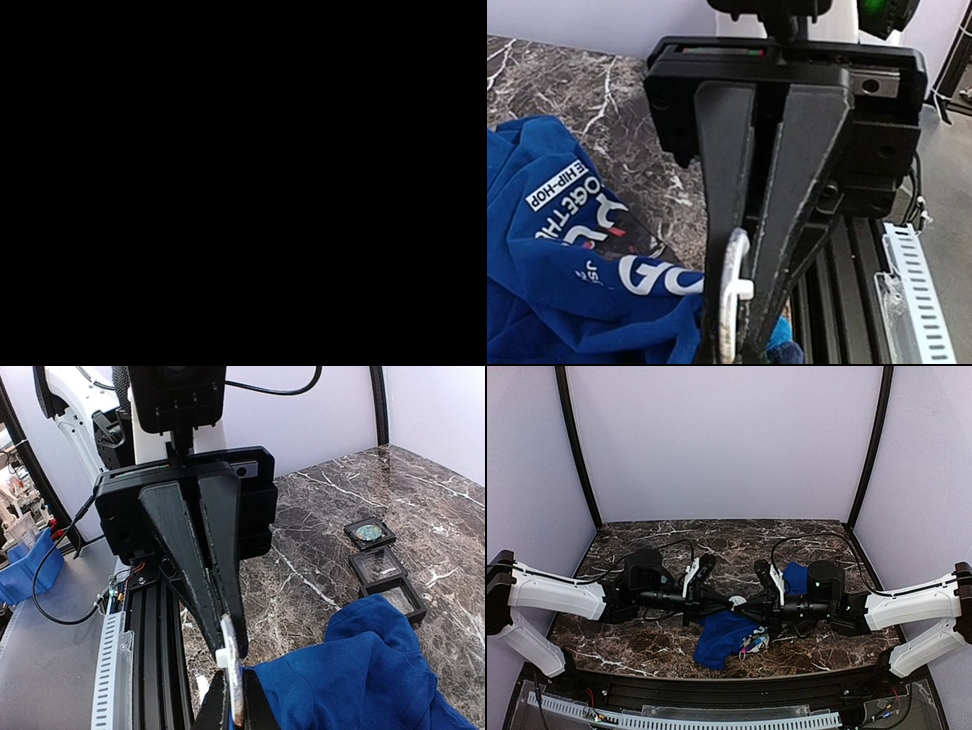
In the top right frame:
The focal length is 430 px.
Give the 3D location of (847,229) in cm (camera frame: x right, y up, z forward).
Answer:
(12.7, -5.3, 44.5)

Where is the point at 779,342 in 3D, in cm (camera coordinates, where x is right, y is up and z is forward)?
(2.5, -8.0, 20.3)

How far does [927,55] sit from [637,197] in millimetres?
554

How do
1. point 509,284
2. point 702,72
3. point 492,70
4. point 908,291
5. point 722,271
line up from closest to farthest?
1. point 722,271
2. point 702,72
3. point 509,284
4. point 908,291
5. point 492,70

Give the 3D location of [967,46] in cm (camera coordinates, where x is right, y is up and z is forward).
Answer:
(41.3, 22.0, 62.5)

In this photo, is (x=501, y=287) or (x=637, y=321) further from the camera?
(x=501, y=287)

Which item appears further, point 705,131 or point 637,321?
point 637,321

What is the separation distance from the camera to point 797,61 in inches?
5.59

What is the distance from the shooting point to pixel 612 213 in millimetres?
321

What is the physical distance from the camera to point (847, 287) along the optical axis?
1.237 ft

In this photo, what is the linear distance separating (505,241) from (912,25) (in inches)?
25.75

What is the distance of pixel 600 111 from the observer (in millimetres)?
493

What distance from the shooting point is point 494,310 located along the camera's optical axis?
27.4cm

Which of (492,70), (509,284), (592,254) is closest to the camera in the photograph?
(592,254)

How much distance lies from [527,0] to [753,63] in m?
0.63

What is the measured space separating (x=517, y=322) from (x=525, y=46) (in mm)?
463

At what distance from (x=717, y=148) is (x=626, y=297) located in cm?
14.6

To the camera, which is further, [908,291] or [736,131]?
[908,291]

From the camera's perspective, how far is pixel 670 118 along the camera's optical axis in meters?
0.16

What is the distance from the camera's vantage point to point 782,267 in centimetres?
11.4

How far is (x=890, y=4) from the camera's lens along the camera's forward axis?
9.07 inches

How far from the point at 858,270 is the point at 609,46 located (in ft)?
1.69

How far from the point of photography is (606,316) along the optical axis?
25.0 centimetres
